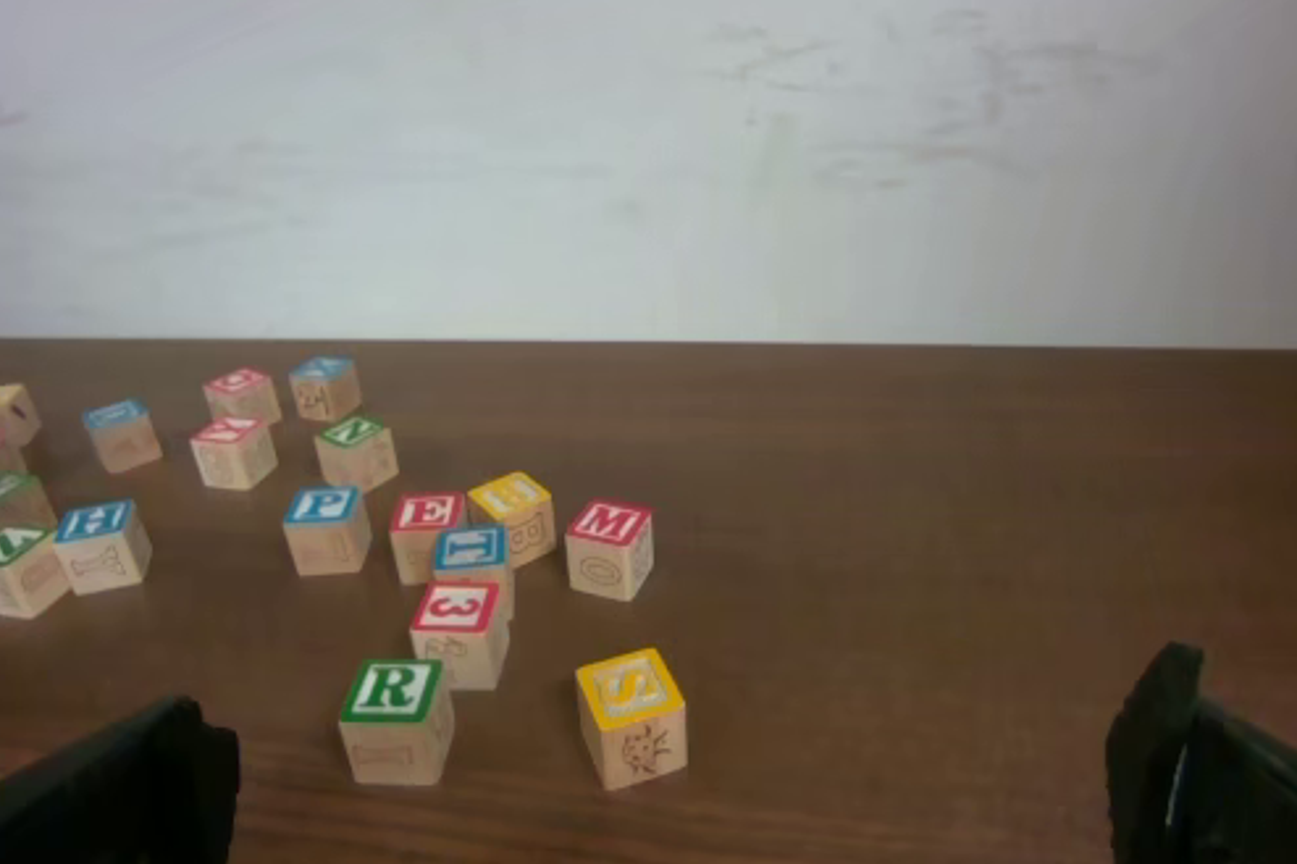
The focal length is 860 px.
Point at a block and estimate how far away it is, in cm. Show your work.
Position in the image: (631, 712)
Edge pixels: (616, 657), (651, 778)
Size in the image = √((651 - 616)² + (778 - 657)²) = 126 px
Real size ≈ 4.3 cm
Distance from the camera = focal length × real size / size in the image = 860 × 4.3 / 126 = 29.3 cm
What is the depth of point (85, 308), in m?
0.689
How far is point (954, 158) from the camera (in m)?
0.546
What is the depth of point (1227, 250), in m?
0.552
